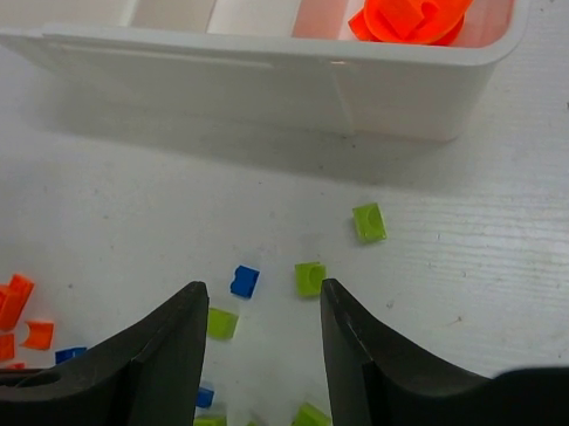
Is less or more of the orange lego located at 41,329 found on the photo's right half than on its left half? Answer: less
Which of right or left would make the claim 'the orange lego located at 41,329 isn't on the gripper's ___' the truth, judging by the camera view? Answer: right
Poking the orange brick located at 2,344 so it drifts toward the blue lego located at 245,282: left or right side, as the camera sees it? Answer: left
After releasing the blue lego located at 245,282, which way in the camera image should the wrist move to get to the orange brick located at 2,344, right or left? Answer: left
